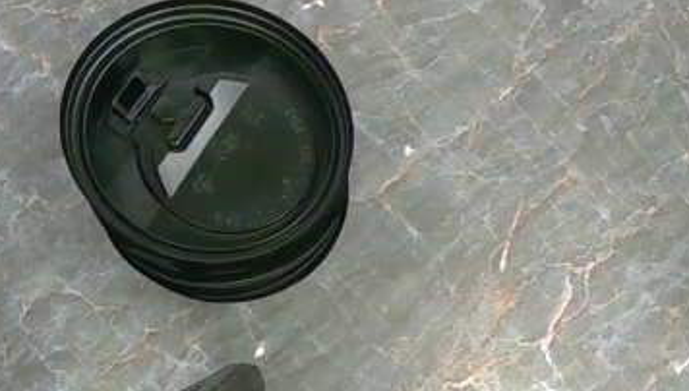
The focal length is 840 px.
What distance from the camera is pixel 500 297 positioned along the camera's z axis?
0.36 metres

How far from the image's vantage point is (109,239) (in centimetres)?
31.8

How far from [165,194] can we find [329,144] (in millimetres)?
58

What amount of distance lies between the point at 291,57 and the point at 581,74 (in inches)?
6.12

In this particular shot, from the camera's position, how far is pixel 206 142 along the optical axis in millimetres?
304

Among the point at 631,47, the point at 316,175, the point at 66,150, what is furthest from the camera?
the point at 631,47

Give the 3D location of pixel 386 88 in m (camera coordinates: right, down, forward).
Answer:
(0.020, -0.047, 0.379)

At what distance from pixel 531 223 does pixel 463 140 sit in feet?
0.16

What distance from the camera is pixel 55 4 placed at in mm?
368

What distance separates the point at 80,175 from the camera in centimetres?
28.8

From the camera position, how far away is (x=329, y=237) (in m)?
0.33

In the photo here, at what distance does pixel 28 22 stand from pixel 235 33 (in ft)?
0.33

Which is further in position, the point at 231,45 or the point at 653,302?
the point at 653,302

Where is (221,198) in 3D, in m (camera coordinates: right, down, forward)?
(-0.040, 0.002, 0.301)

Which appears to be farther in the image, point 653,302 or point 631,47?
point 631,47

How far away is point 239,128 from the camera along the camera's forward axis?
30.8 cm

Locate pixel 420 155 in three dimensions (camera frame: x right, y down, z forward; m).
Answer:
(0.035, -0.017, 0.374)

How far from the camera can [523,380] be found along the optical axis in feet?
1.18

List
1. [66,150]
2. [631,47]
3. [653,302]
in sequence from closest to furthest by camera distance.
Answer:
[66,150], [653,302], [631,47]

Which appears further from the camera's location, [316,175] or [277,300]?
[277,300]

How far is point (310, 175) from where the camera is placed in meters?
0.31

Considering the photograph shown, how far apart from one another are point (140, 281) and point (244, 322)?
0.04 m

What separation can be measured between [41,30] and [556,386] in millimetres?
257
